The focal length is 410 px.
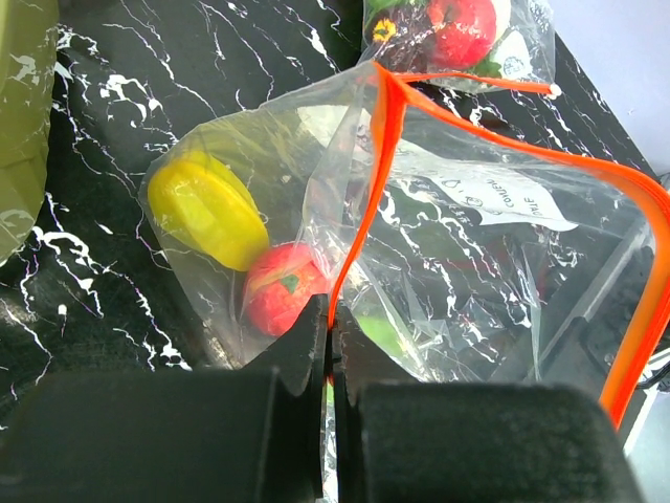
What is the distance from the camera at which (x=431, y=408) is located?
0.033m

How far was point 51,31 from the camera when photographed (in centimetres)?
25.7

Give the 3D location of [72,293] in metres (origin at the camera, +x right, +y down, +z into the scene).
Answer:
(-0.172, 0.025, 0.263)

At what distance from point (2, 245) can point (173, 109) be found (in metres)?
0.158

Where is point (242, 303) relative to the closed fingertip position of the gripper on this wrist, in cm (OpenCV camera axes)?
(-6.8, 1.6, 15.4)

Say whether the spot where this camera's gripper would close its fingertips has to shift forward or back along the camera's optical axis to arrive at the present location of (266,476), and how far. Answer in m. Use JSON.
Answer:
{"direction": "back", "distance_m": 0.112}

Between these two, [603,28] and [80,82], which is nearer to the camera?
[80,82]

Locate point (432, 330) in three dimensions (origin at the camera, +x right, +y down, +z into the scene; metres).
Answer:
(0.089, 0.070, 0.379)

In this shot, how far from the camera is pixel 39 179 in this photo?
0.754 ft

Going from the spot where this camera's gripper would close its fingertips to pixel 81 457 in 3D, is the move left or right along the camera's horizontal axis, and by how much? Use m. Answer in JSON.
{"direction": "left", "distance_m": 0.017}

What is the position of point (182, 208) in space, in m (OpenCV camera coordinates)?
(-0.107, -0.033, 0.282)

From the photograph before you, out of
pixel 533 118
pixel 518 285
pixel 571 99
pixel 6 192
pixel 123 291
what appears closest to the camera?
pixel 6 192

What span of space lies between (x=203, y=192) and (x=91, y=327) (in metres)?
0.114

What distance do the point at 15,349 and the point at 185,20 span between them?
0.287 m

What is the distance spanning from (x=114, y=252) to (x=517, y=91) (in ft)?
1.613

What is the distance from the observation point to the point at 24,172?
203 mm

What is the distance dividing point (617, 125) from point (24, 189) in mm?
701

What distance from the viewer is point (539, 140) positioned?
1.650ft

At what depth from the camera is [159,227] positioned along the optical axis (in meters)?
0.292

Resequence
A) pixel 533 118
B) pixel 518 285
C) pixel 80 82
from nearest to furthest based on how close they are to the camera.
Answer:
pixel 80 82, pixel 518 285, pixel 533 118

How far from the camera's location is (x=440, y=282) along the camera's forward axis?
39.3cm

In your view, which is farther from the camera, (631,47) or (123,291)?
(631,47)

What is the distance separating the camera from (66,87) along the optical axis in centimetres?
29.5

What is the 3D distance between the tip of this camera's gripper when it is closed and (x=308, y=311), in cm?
2.2

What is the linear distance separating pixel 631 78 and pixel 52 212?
2.473 ft

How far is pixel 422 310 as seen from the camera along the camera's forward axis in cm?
38.0
